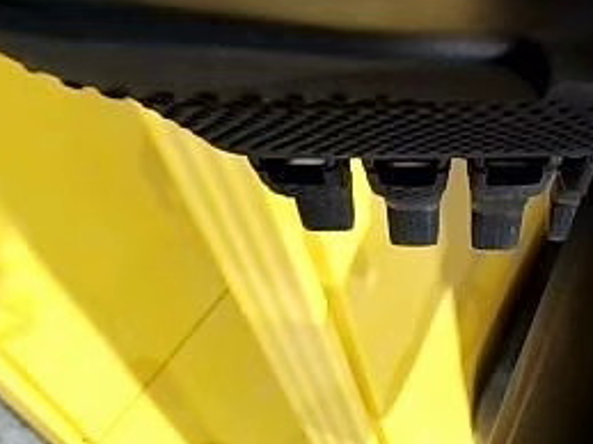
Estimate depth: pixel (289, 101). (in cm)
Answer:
8.4 cm
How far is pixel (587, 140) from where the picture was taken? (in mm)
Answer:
85 mm
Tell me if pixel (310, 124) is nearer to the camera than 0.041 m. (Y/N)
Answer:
N
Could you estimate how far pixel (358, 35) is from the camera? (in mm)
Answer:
63 mm
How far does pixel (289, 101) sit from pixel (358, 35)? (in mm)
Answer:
22 mm
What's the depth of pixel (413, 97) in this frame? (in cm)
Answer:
7.6 cm
